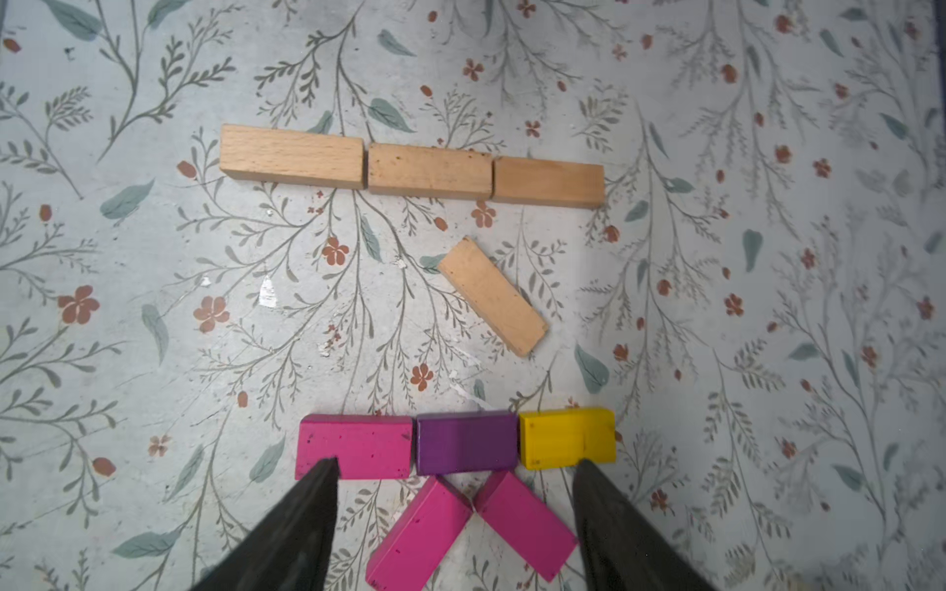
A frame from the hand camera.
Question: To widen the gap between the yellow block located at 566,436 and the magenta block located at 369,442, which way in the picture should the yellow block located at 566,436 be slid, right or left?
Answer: Right.

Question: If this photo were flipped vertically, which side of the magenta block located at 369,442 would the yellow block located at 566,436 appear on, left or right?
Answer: Right.

